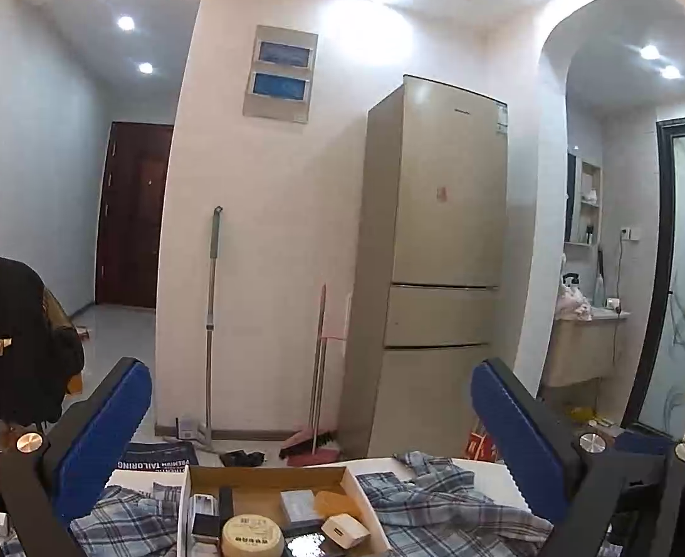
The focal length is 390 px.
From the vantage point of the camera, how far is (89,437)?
0.07 metres

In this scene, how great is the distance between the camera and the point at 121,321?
11.256ft

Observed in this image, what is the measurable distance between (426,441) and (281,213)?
48.95 inches

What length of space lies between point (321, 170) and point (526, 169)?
41.01 inches

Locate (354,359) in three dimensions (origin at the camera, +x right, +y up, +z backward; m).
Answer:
(0.059, -0.383, -1.794)

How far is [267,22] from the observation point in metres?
1.61

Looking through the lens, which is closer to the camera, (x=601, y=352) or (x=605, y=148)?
(x=601, y=352)

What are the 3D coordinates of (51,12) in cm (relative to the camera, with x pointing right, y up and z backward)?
(-194.7, 177.0, -155.5)

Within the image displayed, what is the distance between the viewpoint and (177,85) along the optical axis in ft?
10.69

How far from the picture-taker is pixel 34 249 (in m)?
2.28

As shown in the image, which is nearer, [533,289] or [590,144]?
[533,289]

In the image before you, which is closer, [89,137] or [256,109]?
[256,109]

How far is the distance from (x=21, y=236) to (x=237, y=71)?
1990 mm

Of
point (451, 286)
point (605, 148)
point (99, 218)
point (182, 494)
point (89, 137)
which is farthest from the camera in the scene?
point (99, 218)

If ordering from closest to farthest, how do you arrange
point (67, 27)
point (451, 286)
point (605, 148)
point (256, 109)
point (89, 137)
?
1. point (451, 286)
2. point (256, 109)
3. point (67, 27)
4. point (605, 148)
5. point (89, 137)

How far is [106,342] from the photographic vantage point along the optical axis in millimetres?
2800

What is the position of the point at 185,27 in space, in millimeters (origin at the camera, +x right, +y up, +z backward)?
(-1062, 1714, -2079)

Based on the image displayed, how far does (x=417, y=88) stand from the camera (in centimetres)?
136.4

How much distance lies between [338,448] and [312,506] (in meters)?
1.53

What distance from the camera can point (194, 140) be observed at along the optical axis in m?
1.61

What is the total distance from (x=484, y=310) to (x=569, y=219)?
52.32 inches

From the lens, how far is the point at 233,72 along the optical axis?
161.0cm

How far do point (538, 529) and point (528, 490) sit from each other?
48.1cm
